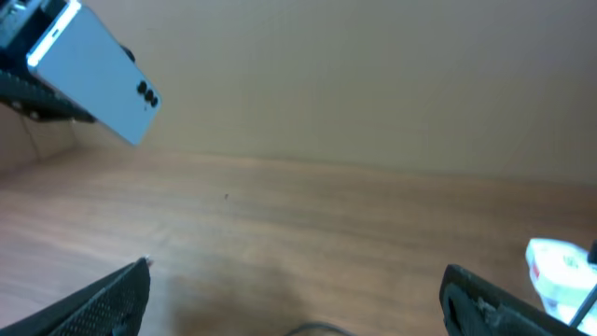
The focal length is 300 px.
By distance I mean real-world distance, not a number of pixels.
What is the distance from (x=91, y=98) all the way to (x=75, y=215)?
392mm

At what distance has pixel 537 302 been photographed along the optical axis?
0.318 metres

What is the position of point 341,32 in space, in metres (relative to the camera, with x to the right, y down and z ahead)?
(0.084, -0.243, 0.544)

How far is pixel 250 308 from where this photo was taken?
0.340 metres

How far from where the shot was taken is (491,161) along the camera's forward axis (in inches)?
21.80

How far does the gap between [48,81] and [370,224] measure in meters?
0.412

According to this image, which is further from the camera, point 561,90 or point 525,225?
point 561,90

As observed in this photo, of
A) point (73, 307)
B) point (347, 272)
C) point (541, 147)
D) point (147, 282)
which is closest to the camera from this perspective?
point (73, 307)

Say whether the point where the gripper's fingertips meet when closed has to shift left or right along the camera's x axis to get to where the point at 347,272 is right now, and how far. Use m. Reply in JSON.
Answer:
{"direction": "right", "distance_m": 0.065}

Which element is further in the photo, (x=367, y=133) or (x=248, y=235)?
(x=367, y=133)

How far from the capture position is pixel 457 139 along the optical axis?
0.557 meters

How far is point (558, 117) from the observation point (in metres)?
0.489

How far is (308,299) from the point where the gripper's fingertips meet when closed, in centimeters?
27.7

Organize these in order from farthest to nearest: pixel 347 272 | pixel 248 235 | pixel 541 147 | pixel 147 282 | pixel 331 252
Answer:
pixel 541 147, pixel 248 235, pixel 331 252, pixel 347 272, pixel 147 282

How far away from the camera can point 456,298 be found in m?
0.086

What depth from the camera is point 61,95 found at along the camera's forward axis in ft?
0.806

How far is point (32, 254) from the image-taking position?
1.510 feet

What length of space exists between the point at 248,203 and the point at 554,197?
0.509 metres

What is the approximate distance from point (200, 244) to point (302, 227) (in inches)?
6.15

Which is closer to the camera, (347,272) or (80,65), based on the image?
(80,65)

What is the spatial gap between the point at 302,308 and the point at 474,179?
0.416 metres

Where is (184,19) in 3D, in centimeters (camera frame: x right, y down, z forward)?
(-23.5, -31.2, 63.4)

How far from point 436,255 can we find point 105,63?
0.433 meters

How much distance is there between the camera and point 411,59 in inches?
20.67

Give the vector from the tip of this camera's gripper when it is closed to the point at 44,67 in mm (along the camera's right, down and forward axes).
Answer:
(-187, -109, 129)

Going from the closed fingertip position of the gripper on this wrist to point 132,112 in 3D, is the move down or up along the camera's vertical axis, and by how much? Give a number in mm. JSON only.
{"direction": "up", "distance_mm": 95}

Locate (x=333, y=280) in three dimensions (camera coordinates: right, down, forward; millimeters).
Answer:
(46, 139, 369)
